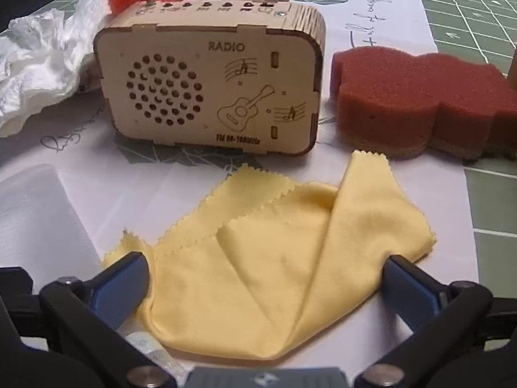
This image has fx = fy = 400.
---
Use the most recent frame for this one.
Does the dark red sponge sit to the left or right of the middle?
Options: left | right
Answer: right
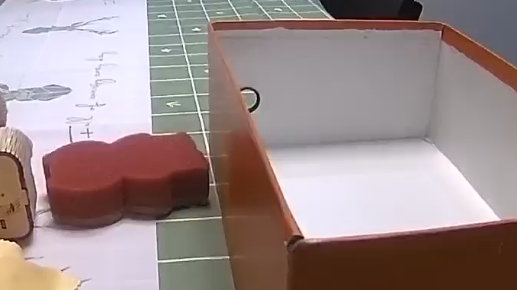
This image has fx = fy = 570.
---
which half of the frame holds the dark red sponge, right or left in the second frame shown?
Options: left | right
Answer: left
